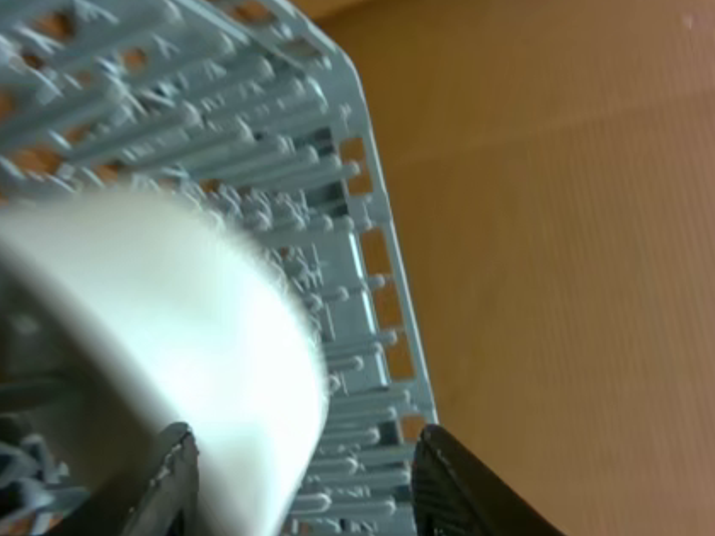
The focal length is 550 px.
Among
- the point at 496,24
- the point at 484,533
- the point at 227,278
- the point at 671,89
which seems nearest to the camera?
the point at 484,533

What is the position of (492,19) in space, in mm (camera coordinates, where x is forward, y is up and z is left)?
(557, 248, -134)

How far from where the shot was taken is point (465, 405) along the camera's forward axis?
587 millimetres

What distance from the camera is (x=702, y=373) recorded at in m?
0.52

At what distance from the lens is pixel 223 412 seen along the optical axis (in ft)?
0.38

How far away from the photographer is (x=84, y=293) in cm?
11.0

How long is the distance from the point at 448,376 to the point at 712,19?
0.41m

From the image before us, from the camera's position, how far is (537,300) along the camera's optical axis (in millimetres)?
558

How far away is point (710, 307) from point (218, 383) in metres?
0.52

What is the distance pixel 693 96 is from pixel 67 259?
554 mm

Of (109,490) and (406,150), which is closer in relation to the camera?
(109,490)

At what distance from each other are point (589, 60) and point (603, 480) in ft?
1.30

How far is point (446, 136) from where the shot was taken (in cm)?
57.6

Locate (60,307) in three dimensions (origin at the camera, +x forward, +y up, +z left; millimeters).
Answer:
(108, -8, 61)

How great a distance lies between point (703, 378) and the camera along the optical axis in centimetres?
52.0

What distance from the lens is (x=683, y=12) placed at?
0.51 metres

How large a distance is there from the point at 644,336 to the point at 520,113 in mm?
238

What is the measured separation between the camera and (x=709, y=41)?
50.7 centimetres

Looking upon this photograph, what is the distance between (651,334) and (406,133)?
0.30 meters

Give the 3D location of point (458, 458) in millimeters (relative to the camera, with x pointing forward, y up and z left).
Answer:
(81, -27, -14)

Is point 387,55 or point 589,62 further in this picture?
point 387,55

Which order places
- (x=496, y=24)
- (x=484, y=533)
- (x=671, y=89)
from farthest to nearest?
(x=496, y=24)
(x=671, y=89)
(x=484, y=533)
